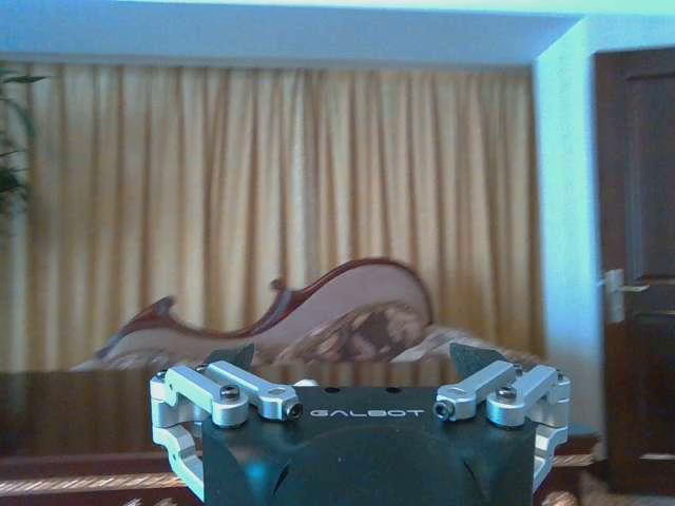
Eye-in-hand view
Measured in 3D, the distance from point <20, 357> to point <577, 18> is 3.7 m.
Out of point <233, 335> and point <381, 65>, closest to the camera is point <233, 335>.
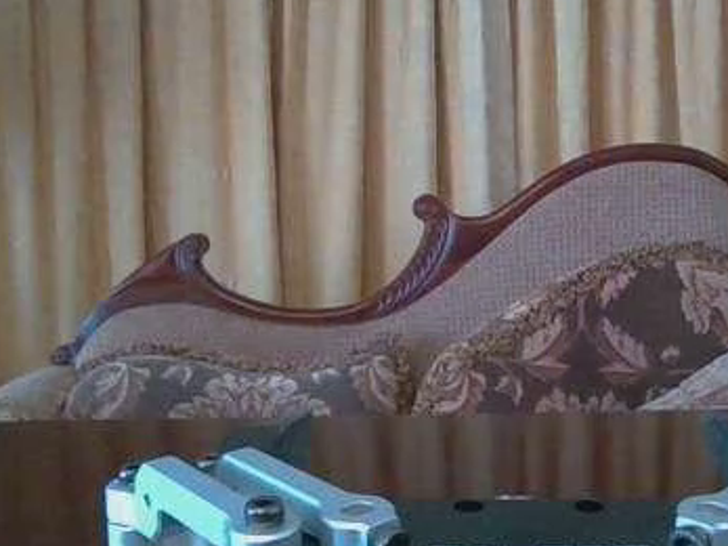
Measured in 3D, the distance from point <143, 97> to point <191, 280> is 0.8 m.
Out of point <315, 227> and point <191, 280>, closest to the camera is point <191, 280>.
